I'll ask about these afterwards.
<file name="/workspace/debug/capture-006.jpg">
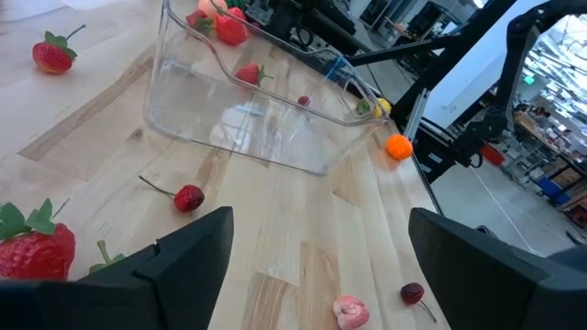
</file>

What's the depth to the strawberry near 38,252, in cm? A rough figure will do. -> 13
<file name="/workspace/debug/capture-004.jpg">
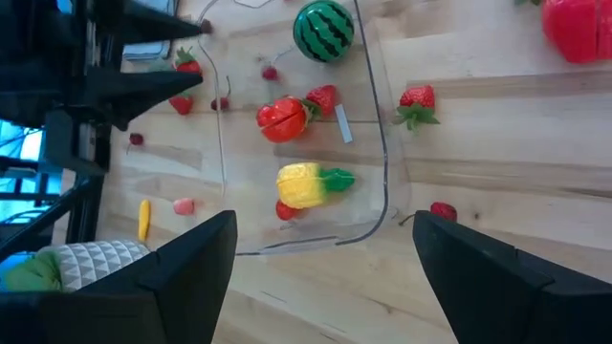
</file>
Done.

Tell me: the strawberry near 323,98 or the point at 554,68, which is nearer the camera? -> point at 554,68
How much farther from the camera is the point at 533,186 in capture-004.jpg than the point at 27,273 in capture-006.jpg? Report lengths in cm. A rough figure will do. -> 12
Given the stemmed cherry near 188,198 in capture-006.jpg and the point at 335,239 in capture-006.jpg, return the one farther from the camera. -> point at 335,239 in capture-006.jpg
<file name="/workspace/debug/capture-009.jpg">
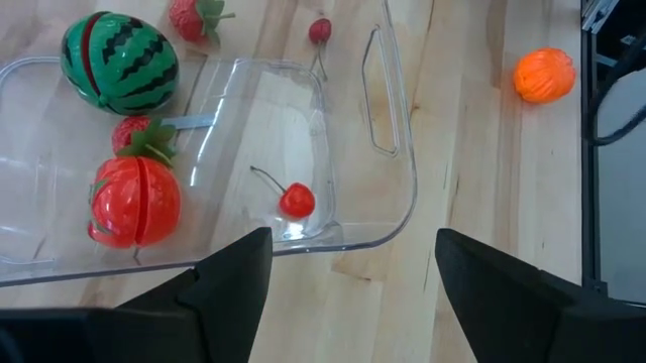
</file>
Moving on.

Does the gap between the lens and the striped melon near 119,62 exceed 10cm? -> Yes.
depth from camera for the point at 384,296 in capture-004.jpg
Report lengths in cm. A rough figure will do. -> 30
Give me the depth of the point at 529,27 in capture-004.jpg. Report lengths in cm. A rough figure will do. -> 26
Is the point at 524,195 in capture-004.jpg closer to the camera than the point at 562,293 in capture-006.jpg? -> No.
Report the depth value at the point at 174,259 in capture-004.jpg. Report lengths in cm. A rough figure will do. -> 7
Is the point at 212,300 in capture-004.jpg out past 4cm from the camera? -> Yes.
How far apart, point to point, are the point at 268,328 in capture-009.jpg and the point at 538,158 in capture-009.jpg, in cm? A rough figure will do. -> 29
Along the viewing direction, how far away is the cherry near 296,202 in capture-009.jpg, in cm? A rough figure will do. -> 23
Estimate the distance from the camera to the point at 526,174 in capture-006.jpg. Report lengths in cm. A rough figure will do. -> 349
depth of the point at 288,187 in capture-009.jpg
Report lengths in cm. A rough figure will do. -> 25
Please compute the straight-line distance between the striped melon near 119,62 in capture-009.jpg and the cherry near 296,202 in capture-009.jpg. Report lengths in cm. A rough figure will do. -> 13
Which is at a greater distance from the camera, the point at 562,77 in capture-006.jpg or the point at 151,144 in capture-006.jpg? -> point at 562,77 in capture-006.jpg
